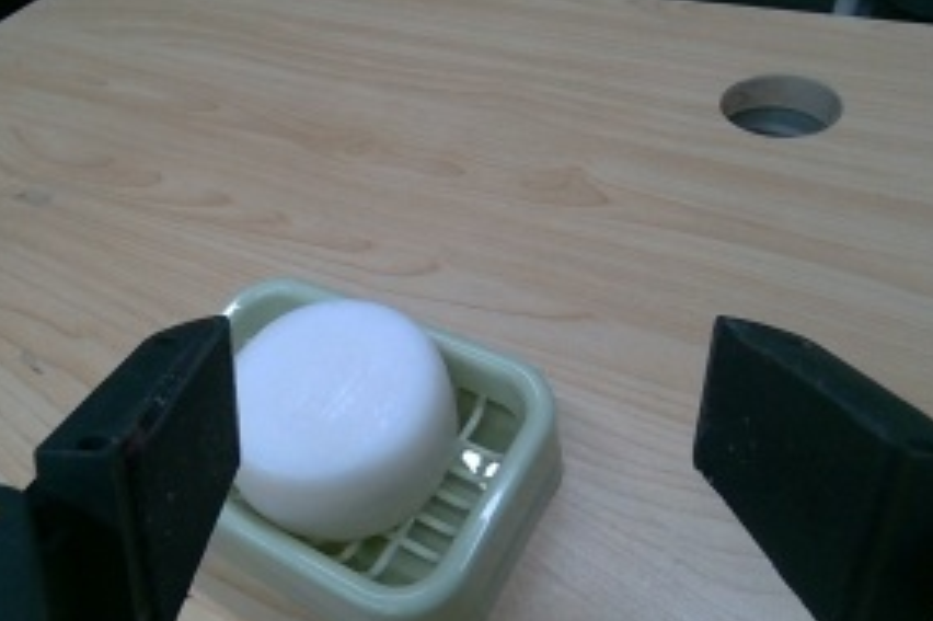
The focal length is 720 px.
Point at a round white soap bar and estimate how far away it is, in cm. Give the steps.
Pixel: (346, 415)
Endpoints: (270, 517), (406, 320)
Apparent size = √((406 - 270)² + (517 - 320)²) = 239 px
True size ≈ 6.4 cm
Distance from the camera = focal length · true size / apparent size = 720 · 6.4 / 239 = 19.3 cm
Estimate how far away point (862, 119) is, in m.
0.30
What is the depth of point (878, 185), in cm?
27.7
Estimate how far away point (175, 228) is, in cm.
33.7
